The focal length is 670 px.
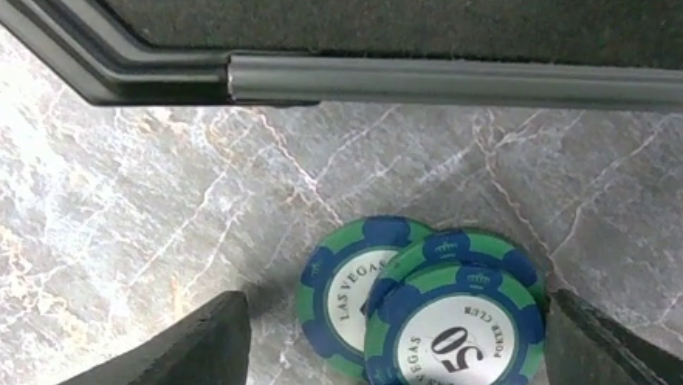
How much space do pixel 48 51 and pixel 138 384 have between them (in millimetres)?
45

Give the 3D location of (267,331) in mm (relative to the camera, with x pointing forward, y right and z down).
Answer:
(156, -17, 32)

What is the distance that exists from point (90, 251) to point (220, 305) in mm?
41

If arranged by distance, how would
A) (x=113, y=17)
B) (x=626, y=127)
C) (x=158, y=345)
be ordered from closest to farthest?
(x=113, y=17)
(x=158, y=345)
(x=626, y=127)

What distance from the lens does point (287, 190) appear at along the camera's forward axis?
0.148 metres

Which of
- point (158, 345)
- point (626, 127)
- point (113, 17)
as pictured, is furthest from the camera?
point (626, 127)

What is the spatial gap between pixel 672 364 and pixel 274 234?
8.7cm

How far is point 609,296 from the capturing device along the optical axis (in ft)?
0.480

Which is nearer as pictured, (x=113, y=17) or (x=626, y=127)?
(x=113, y=17)

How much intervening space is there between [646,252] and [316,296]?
0.244 feet

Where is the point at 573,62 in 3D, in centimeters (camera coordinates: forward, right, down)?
(7.9, 2.8, -1.6)

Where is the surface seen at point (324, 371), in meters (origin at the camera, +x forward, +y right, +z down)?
(0.157, -0.004, 0.043)

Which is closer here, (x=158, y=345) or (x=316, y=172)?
(x=158, y=345)

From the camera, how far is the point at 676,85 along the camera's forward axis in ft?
0.250

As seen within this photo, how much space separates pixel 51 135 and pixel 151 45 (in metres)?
0.082

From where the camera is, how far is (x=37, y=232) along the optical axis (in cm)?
15.6

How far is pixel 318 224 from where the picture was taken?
14.9cm

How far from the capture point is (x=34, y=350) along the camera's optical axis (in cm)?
16.3

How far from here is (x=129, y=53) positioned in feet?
0.257

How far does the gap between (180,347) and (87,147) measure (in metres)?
0.062

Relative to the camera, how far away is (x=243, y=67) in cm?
7.8

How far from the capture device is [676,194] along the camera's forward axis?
0.139m

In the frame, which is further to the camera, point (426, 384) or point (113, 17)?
point (426, 384)
